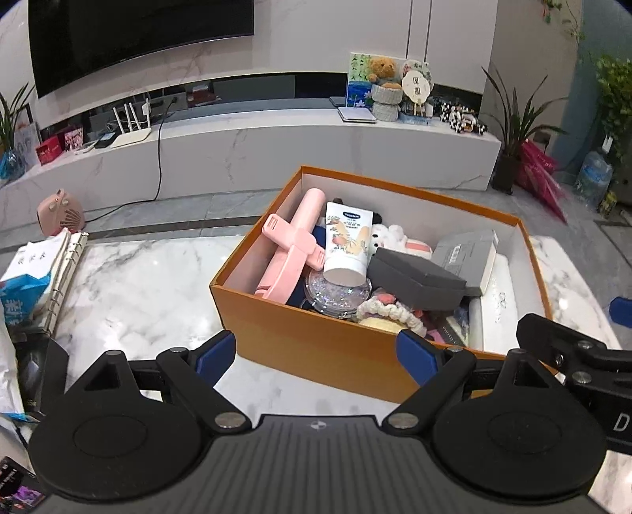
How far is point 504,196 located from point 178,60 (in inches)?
70.72

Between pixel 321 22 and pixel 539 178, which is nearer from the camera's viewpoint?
pixel 321 22

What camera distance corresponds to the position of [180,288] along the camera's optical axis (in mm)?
359

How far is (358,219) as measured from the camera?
339 mm

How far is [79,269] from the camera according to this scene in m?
0.38

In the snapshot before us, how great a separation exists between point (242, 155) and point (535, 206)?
5.195 ft

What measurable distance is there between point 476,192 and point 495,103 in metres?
0.56

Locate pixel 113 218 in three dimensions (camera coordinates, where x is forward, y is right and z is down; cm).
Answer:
(114.1, -96.4, -21.5)

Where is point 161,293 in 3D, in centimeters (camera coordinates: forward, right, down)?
(35.2, -20.8, 3.9)

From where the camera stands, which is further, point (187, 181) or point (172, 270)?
point (187, 181)

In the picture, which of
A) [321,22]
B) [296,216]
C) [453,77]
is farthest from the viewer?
[453,77]

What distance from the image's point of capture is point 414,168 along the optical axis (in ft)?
4.16

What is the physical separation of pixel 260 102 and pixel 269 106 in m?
0.05

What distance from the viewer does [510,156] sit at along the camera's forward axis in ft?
4.15

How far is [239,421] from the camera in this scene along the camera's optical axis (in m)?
0.06

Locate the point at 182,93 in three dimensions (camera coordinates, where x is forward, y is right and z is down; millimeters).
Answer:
(1119, -639, -806)

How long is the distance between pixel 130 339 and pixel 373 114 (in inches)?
50.61

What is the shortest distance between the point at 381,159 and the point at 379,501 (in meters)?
1.32

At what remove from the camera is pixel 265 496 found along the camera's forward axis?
0.129 feet

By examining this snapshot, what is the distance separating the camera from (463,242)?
314mm

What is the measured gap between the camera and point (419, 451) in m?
0.05

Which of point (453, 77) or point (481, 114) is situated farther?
point (481, 114)

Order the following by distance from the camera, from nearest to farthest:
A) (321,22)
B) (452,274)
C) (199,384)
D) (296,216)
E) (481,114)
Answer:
(199,384) < (452,274) < (296,216) < (321,22) < (481,114)
